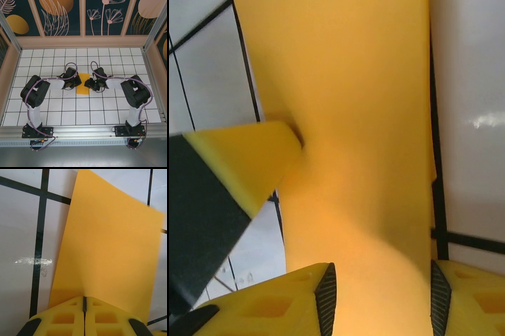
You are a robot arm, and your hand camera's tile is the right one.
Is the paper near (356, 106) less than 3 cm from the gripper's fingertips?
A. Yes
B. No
B
